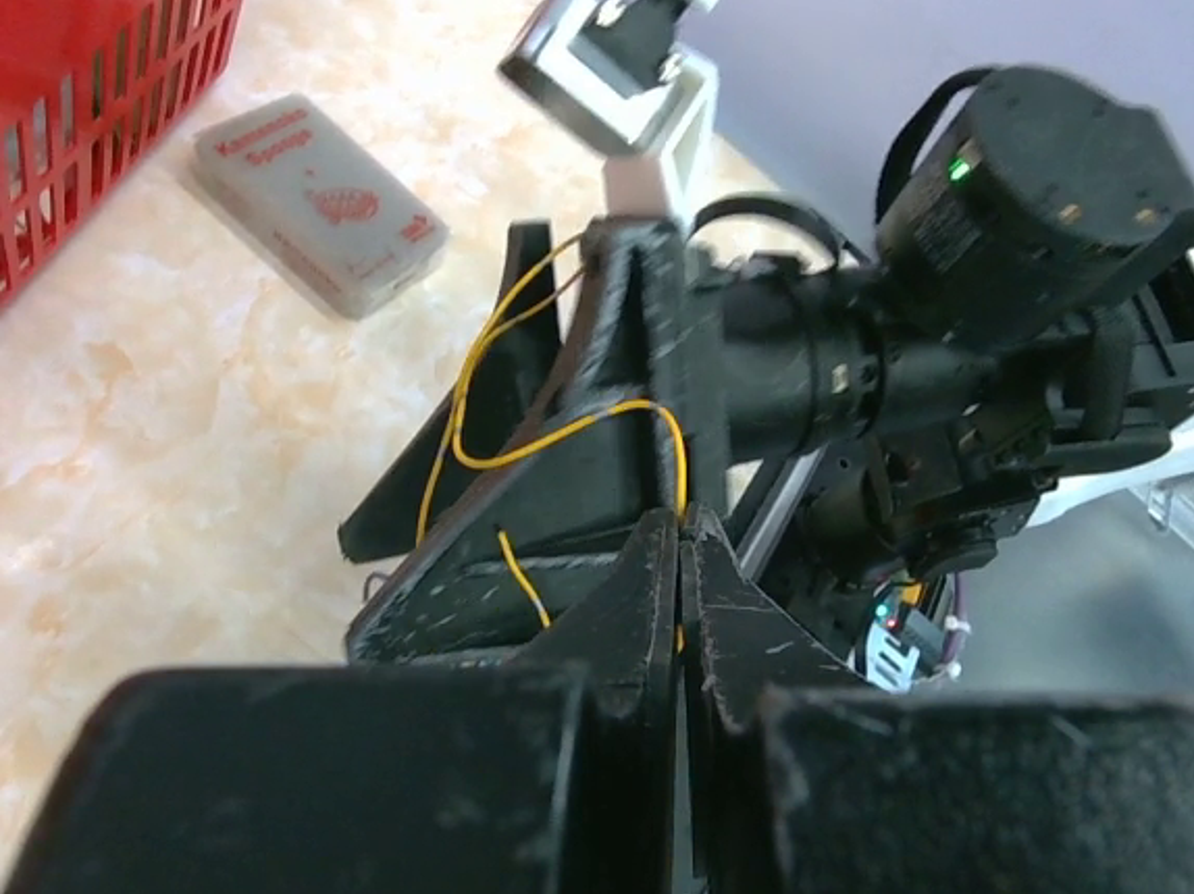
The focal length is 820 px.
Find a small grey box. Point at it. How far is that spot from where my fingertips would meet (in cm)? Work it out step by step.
Where the fingertips would meet: at (681, 530), depth ≈ 14.9 cm
Small grey box: at (340, 221), depth ≈ 40.5 cm
Forward = object depth - fingertip depth = 40.5 - 14.9 = 25.6 cm
Right of the fingertips ≈ -17.0 cm
Down from the fingertips ≈ -12.2 cm
Straight-line distance = √(forward² + right² + down²) = √(25.6² + (-17.0)² + (-12.2)²) = 33.1 cm
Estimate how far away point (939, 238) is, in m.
0.20
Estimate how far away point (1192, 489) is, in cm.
73.1
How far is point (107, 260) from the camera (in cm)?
37.0
